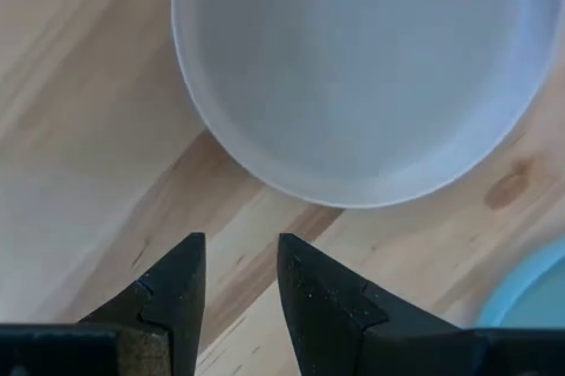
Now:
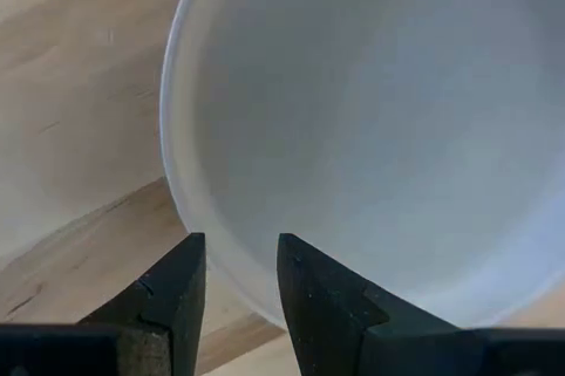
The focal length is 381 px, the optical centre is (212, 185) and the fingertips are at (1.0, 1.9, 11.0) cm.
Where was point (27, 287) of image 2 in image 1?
[138, 243]
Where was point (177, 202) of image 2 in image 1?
[224, 145]
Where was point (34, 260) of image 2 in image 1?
[135, 222]
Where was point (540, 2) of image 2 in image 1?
out of view
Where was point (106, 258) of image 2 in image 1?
[185, 203]
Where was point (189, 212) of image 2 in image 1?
[236, 150]
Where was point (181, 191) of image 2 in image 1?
[223, 138]
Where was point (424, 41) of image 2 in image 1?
out of view
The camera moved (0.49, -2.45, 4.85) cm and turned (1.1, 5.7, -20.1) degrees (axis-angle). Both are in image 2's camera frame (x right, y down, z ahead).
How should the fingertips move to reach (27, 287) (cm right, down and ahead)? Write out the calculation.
In image 1: (138, 243)
Lens distortion: small
With the camera's turn undone = (138, 243) rotated by (-1.1, -5.7, 20.1) degrees = (81, 215)
Shift in y = 215 - 287 = -72 px
Pixels from centre = 215 - 185 = 30 px
Depth = (focal length * move down - pixels from centre * move ahead) / shift = (381 * (-2.45) - 30 * 4.85) / (-72) = (-933.45 - 145.5) / (-72) = -1078.95 / (-72) = 15.0 cm
Right of the camera = (x - centre x) * depth / focal length = (27 - 212) * 15.0 / 381 = -7.3 cm
Down from the camera = (y - centre y) * depth / focal length = (287 - 185) * 15.0 / 381 = 4.0 cm
Offset = (right, down, depth) - fingertips = (-7.3, 4.0, 15.0) - (1.0, 1.9, 11.0) = (-8.3, 2.1, 4.0) cm
Would closing now pinch that exact spot? no
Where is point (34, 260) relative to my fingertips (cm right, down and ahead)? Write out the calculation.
In image 1: (135, 222)
Lens distortion: small
With the camera's turn undone = (135, 222) rotated by (-1.1, -5.7, 20.1) degrees = (86, 194)
Shift in y = 194 - 260 = -66 px
Pixels from centre = 194 - 185 = 9 px
Depth = (focal length * move down - pixels from centre * move ahead) / shift = (381 * (-2.45) - 9 * 4.85) / (-66) = (-933.45 - 43.65) / (-66) = -977.1 / (-66) = 14.8 cm
Right of the camera = (x - centre x) * depth / focal length = (34 - 212) * 14.8 / 381 = -6.9 cm
Down from the camera = (y - centre y) * depth / focal length = (260 - 185) * 14.8 / 381 = 2.9 cm
Offset = (right, down, depth) - fingertips = (-6.9, 2.9, 14.8) - (1.0, 1.9, 11.0) = (-7.9, 1.0, 3.8) cm
Would closing now pinch that exact spot? no
